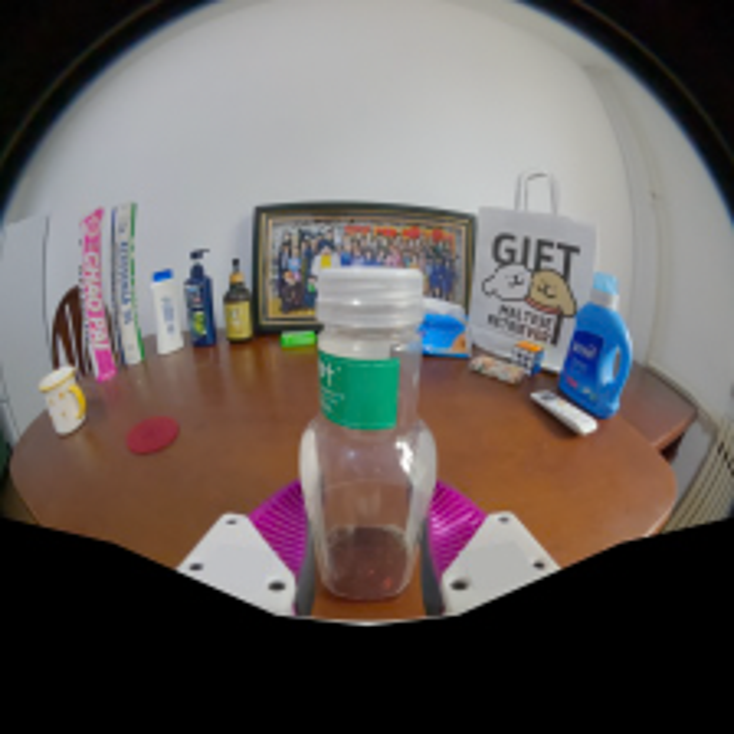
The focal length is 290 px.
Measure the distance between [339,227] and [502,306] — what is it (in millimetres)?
446

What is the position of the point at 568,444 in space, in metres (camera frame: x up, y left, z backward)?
(-0.108, -0.274, -0.310)

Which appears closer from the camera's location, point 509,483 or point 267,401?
point 509,483

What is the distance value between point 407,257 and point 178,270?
2.220 feet

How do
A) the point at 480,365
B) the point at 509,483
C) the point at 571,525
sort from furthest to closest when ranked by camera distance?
1. the point at 480,365
2. the point at 509,483
3. the point at 571,525

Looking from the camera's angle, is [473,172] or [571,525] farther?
[473,172]

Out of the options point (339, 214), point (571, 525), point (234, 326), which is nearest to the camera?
point (571, 525)

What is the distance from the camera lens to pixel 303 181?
657 mm

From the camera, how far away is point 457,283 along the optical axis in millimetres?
738

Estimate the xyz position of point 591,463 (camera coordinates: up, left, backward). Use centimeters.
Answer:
(-12.7, -28.7, -26.5)

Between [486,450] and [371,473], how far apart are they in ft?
0.890

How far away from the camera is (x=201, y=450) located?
28.8 cm

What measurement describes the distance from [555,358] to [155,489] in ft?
2.289

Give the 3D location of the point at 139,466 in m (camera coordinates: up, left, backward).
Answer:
(-0.120, 0.272, -0.237)

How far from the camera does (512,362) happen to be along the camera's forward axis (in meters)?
0.577

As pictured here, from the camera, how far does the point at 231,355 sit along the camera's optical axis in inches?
22.48

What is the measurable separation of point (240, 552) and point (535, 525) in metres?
0.254

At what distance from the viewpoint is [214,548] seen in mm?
68

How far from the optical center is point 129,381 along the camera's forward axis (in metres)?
0.426

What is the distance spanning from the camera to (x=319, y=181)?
2.176 feet

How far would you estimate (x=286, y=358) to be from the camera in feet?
1.852

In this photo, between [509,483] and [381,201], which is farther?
[381,201]

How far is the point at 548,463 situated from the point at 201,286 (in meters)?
0.734
